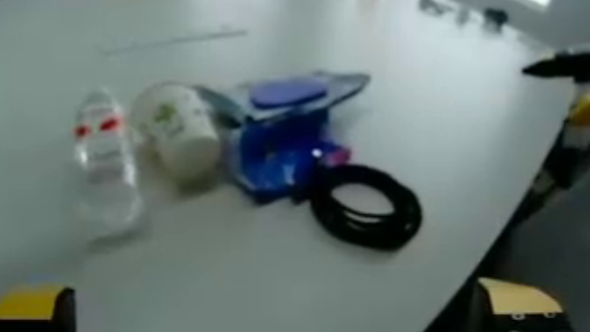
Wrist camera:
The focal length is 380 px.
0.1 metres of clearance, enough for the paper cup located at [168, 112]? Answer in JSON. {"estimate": true}
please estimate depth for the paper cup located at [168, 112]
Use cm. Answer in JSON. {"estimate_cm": 33.2}
